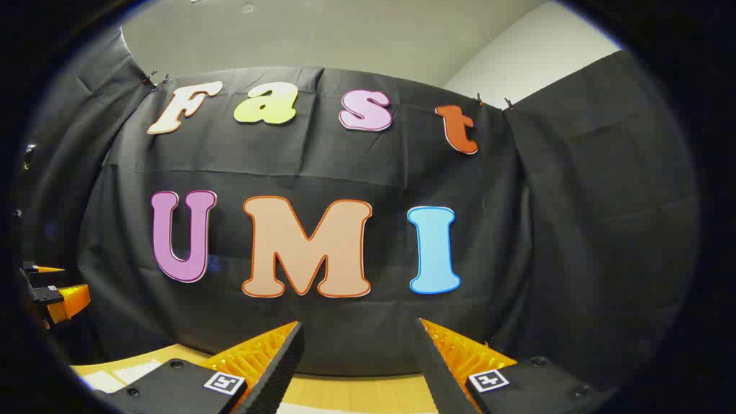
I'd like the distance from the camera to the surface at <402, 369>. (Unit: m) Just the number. 0.535
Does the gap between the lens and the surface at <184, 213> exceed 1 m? no
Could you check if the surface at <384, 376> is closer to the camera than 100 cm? yes
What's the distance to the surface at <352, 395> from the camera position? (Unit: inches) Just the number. 16.5
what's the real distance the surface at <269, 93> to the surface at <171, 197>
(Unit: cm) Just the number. 49.9
